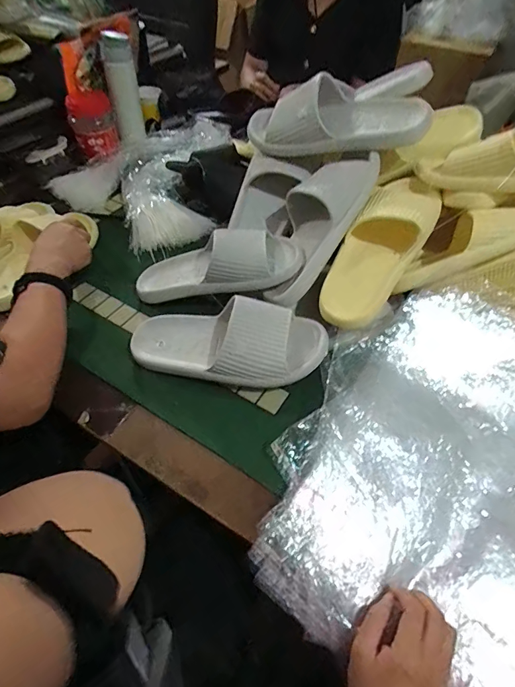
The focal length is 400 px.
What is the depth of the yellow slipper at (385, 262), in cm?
55.6
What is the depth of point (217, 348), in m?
0.50
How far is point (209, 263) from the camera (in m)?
0.57
